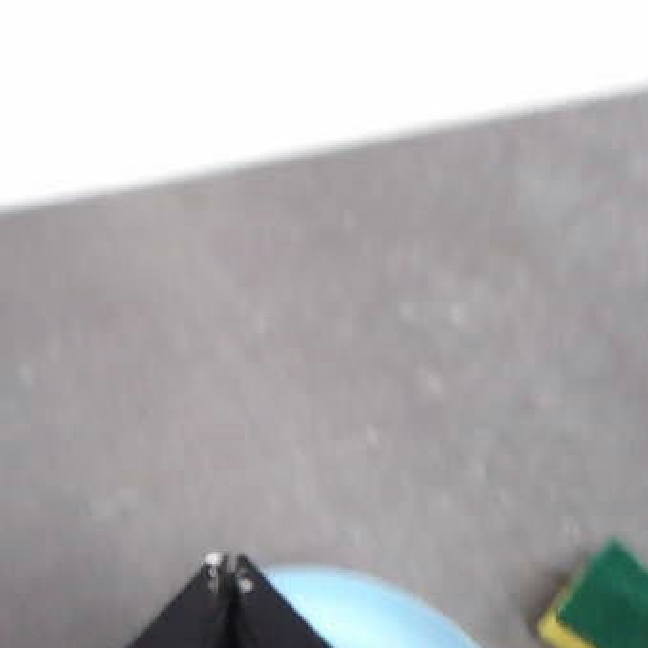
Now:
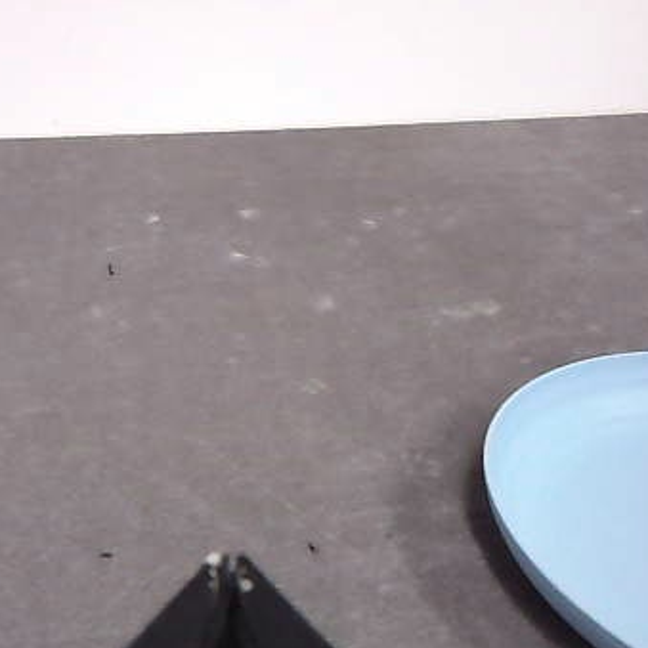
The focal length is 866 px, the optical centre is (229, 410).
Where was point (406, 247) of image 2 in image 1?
[59, 413]
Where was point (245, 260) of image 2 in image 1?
out of view
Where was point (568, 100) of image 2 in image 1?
[211, 166]
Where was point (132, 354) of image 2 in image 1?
out of view
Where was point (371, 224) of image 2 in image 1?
[28, 382]
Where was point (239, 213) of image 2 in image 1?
out of view
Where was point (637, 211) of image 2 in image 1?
[260, 327]
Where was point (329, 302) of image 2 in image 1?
out of view
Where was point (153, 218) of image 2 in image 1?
out of view
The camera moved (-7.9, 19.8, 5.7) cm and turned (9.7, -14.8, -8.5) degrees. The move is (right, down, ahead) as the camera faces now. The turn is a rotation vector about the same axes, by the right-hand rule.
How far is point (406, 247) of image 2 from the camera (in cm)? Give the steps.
Match in image 1: (59, 413)
Lens distortion: small
Without the rotation = (59, 413) rotated by (-9.7, 14.8, 8.5) degrees = (274, 551)
Parallax in y = 551 - 247 = 304 px
Pixels from centre = 551 - 410 = 141 px
Depth = (focal length · move down - pixels from centre · move ahead) / parallax = (866 · 19.8 - 141 · 5.7) / 304 = (17146.8 - 803.7) / 304 = 16343.1 / 304 = 53.8 cm
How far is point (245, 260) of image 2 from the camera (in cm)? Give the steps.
Match in image 1: out of view, so can't triangulate
Depth by eye ≈ 52.2 cm
